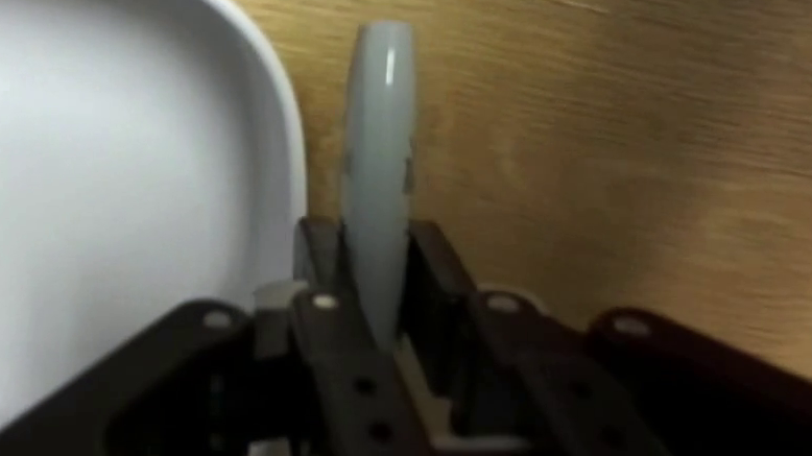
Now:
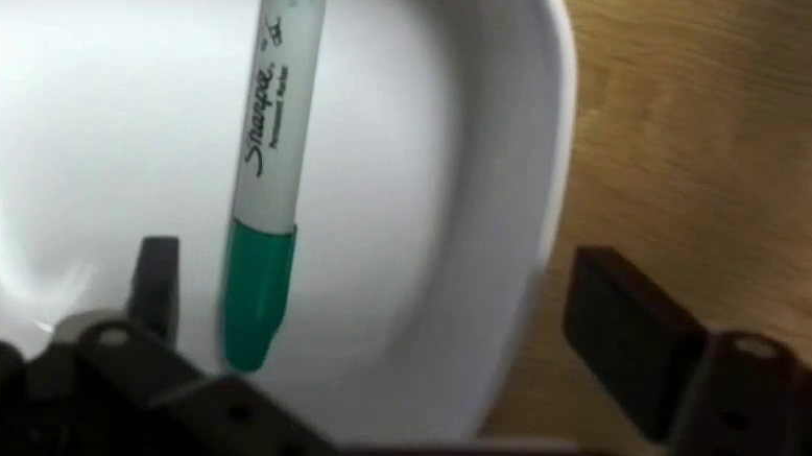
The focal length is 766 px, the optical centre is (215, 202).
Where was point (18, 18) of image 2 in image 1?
out of view
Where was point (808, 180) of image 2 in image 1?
[585, 193]
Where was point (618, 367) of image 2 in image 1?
on the gripper
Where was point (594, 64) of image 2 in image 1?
hidden
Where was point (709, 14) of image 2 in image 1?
[476, 41]
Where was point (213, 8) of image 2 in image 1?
out of view
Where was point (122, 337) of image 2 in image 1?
on the gripper
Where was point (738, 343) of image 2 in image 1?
on the gripper
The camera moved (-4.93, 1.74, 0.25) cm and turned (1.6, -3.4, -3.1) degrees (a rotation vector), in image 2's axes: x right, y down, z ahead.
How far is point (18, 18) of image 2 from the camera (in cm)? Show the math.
Match in image 1: out of view, so can't triangulate
Depth by eye ≈ 23.8 cm
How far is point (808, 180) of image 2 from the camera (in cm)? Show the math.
Match in image 1: (585, 193)
Lens distortion: small
With the camera's turn undone = (585, 193) rotated by (-1.6, 3.4, 3.1) degrees = (642, 236)
Shift in x = 642 - 808 = -166 px
Pixels from centre = 642 - 215 = 427 px
Depth = (focal length × move right - pixels from centre × move ahead) / shift = (766 × (-4.93) - 427 × 0.25) / (-166) = (-3776.38 - 106.75) / (-166) = -3883.13 / (-166) = 23.4 cm
